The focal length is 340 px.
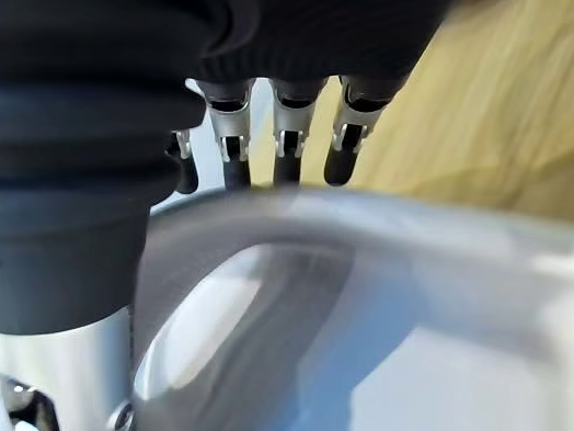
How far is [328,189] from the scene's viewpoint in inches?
5.70

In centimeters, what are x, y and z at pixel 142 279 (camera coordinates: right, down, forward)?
(-5.8, 2.6, 13.4)

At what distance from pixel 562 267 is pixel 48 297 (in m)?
0.193

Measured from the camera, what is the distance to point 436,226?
0.513ft

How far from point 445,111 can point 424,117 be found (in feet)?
0.043

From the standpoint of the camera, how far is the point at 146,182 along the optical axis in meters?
0.059

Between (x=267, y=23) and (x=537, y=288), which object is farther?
(x=537, y=288)

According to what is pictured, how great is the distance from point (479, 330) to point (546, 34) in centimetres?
20.4

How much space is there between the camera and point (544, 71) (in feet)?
0.772

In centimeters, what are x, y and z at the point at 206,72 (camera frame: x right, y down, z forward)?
(-1.7, -3.0, 7.7)

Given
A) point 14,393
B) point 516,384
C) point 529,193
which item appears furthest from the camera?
point 529,193

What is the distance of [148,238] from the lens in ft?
0.413

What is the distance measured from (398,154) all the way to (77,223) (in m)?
0.229

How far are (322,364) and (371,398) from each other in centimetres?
2.6

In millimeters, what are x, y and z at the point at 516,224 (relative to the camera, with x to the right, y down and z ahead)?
(103, 5, 162)

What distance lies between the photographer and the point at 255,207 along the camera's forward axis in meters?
0.146

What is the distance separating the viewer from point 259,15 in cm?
6.1

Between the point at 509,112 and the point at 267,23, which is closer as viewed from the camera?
the point at 267,23

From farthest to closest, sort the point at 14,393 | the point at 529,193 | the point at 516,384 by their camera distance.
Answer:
the point at 529,193 → the point at 516,384 → the point at 14,393

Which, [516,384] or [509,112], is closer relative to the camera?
[516,384]

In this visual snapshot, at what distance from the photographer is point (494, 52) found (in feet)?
0.830

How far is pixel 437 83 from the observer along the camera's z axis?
0.849ft

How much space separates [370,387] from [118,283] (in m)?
0.133
